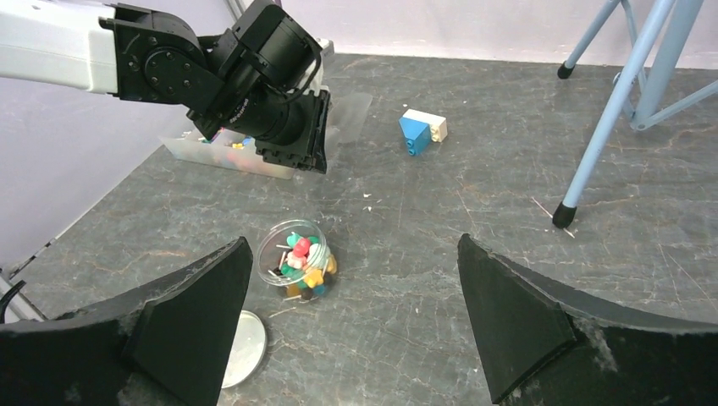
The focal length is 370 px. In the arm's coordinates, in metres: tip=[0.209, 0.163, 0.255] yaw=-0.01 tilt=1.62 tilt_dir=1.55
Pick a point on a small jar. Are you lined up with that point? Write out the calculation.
Small jar: at (295, 264)
Where the gripper would land if it went straight down: (427, 401)
Error right in the image: about -0.130 m
Error up in the image: about 0.146 m
Image right, in the arm's axes = (cos(yaw), sin(yaw)) = (cos(-0.01), sin(-0.01)) = (1.000, -0.010)
Image up, in the arm's axes = (-sin(yaw), cos(yaw)) = (0.010, 1.000)
Move = error right * image right + error up * image up = -0.130 * (1.000, -0.010) + 0.146 * (0.010, 1.000) = (-0.129, 0.147) m
Goal = tip + move = (0.209, 0.163) + (-0.129, 0.147) = (0.080, 0.310) m
Distance to move = sqrt((-0.129)^2 + 0.147^2) = 0.196 m
Lined up (within 0.02 m)? 0.196 >= 0.02, so no
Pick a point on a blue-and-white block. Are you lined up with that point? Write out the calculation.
Blue-and-white block: at (415, 128)
Where the gripper would land if it went straight down: (427, 401)
Error right in the image: about 0.031 m (as if seen from straight overhead; perspective puts the point's pixel left of the landing spot)
Error up in the image: about 0.345 m
Image right, in the arm's axes = (cos(yaw), sin(yaw)) = (cos(-0.01), sin(-0.01)) = (1.000, -0.010)
Image up, in the arm's axes = (-sin(yaw), cos(yaw)) = (0.010, 1.000)
Move = error right * image right + error up * image up = 0.031 * (1.000, -0.010) + 0.345 * (0.010, 1.000) = (0.034, 0.345) m
Goal = tip + move = (0.209, 0.163) + (0.034, 0.345) = (0.243, 0.508) m
Distance to move = sqrt(0.034^2 + 0.345^2) = 0.347 m
Lined up (within 0.02 m)? 0.347 >= 0.02, so no
